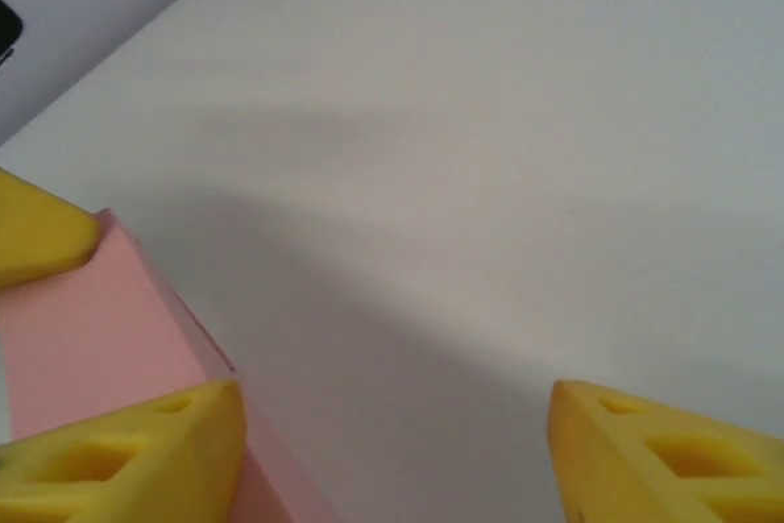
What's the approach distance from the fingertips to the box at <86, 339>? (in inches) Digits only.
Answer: 1.4
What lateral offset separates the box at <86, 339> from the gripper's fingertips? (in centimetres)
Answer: left by 8.1
